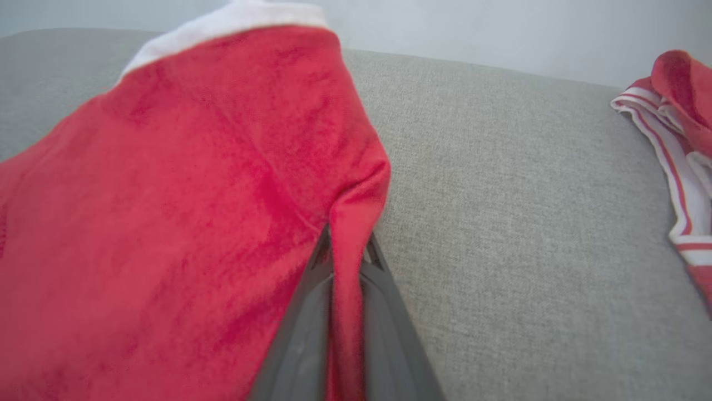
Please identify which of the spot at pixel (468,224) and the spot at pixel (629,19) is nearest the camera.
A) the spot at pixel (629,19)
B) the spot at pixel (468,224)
B
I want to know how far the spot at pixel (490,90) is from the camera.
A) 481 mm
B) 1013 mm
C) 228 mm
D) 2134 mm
C
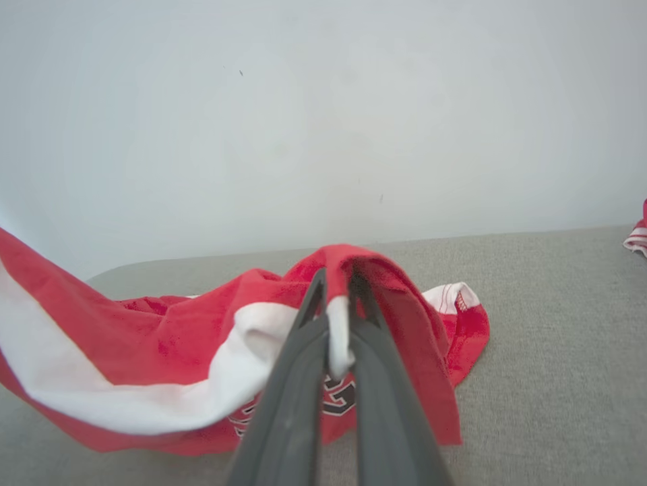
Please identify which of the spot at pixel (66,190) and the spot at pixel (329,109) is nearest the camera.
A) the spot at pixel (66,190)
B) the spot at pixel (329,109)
B
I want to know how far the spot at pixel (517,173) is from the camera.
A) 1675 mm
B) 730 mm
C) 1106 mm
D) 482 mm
D
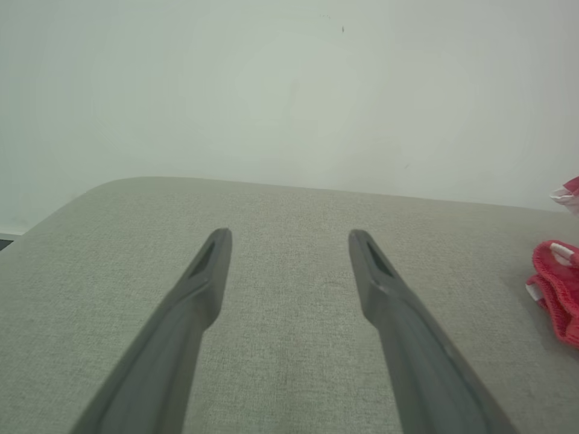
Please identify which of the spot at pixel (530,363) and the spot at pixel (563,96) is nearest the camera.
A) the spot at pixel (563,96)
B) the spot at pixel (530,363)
B
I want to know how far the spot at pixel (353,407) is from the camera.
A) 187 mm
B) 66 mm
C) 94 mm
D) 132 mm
A
